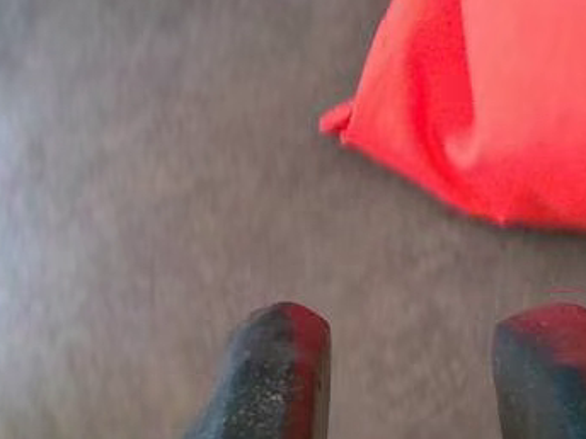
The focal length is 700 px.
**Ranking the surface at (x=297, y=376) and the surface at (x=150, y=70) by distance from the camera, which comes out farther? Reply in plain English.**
The surface at (x=150, y=70) is further.

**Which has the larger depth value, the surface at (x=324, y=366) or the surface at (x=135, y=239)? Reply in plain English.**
The more distant is the surface at (x=135, y=239).

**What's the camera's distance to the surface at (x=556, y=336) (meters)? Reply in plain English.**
Close to 0.083 m.

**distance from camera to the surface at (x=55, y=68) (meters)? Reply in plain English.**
It's 0.320 m away.

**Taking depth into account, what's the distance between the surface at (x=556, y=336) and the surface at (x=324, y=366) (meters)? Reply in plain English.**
Just about 0.029 m.

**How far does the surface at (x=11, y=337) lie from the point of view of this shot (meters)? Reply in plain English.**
Approximately 0.309 m.

